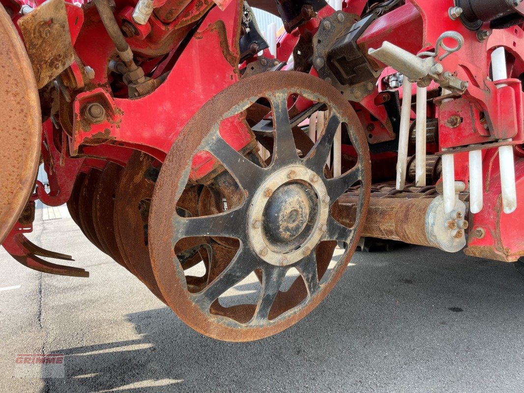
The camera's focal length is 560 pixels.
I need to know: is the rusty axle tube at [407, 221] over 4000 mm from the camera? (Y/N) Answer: N.
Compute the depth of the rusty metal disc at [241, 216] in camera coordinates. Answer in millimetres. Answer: Approx. 1347 mm.
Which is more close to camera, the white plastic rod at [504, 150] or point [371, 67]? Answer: The white plastic rod at [504, 150].
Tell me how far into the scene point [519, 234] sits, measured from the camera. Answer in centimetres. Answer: Approx. 161.3 cm.
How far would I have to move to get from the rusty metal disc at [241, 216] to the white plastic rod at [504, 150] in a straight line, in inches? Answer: Approx. 28.9 in.
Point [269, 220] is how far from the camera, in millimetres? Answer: Approx. 1384 mm.
